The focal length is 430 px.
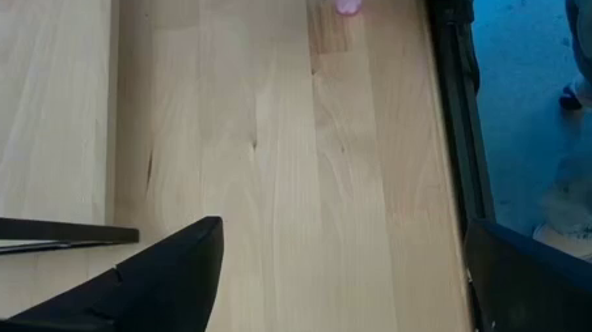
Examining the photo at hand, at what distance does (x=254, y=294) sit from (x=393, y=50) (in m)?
0.220

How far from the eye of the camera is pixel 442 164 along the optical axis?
316 millimetres

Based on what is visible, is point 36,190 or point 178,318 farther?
point 36,190

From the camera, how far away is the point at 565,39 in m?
1.152

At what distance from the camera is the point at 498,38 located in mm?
1186

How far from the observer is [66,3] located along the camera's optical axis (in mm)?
341

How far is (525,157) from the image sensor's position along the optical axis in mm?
1099

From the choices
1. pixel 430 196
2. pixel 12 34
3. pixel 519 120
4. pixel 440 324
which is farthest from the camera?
pixel 519 120

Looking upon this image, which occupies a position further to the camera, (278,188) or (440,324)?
(278,188)

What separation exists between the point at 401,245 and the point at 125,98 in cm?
25.7

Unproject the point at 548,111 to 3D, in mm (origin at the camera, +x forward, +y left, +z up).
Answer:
(1112, -675, 145)

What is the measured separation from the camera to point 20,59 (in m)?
0.335

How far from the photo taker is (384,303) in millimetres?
298

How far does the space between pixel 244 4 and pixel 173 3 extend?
0.065m

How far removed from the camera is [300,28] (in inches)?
14.02

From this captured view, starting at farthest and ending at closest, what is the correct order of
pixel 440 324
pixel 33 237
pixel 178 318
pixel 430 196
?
pixel 430 196
pixel 440 324
pixel 33 237
pixel 178 318

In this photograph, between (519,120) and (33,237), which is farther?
(519,120)

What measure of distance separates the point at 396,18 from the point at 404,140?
0.343 feet

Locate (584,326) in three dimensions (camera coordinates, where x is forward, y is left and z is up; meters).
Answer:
(0.065, -0.046, -0.026)

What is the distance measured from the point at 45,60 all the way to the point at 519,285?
361 millimetres

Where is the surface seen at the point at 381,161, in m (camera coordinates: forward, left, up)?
(0.322, -0.066, 0.003)

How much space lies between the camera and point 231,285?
1.035ft

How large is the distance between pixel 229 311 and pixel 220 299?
0.43 inches
